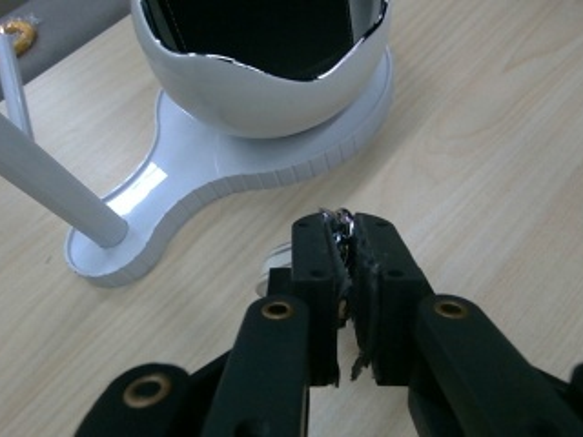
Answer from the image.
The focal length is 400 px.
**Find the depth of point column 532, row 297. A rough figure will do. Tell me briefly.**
It's roughly 171 millimetres from the lens.

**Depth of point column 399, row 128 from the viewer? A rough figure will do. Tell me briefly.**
About 238 millimetres.

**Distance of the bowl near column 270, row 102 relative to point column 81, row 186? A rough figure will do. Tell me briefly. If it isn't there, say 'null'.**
Just about 108 millimetres.

